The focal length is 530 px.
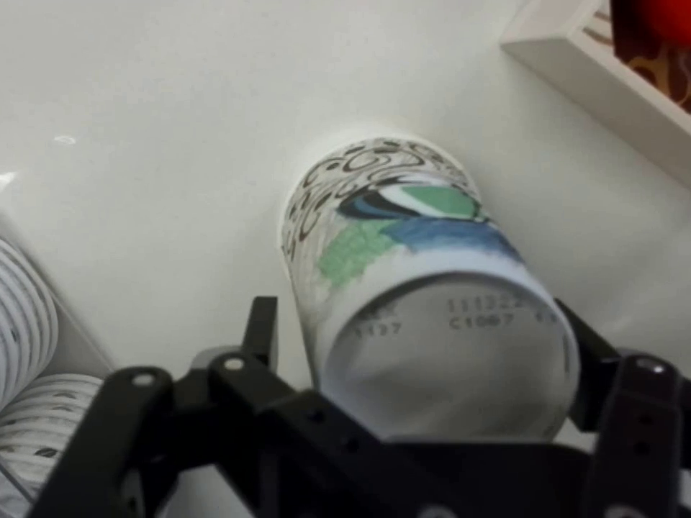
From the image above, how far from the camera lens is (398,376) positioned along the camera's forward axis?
12.7cm

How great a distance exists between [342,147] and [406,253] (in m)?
0.100

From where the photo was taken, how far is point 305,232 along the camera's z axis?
0.172 meters

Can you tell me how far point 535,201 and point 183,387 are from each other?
0.197 meters

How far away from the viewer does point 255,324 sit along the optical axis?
136mm

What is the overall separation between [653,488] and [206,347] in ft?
0.731

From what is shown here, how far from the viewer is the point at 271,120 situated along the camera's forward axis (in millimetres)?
232

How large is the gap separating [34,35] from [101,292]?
11.8 centimetres

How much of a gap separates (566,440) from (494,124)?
7.27 inches

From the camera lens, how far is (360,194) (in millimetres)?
160

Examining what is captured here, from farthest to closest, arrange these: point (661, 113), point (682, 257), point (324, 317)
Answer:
point (682, 257) > point (661, 113) > point (324, 317)

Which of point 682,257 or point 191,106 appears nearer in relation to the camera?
point 191,106

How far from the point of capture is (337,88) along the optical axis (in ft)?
0.757

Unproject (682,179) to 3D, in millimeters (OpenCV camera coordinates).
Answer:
(152, -36, 254)

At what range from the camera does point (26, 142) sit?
226mm

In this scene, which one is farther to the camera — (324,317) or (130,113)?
(130,113)

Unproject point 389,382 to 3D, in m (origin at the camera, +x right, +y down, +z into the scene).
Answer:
(0.010, 0.029, 0.127)

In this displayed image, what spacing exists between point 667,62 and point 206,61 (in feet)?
0.627

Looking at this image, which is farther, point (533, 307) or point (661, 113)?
point (661, 113)

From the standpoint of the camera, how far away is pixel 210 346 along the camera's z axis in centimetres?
26.8

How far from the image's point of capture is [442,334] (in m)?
0.124

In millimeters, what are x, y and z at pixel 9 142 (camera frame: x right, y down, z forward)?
(-150, -52, 225)

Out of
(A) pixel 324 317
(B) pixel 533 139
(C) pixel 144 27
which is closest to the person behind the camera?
(A) pixel 324 317
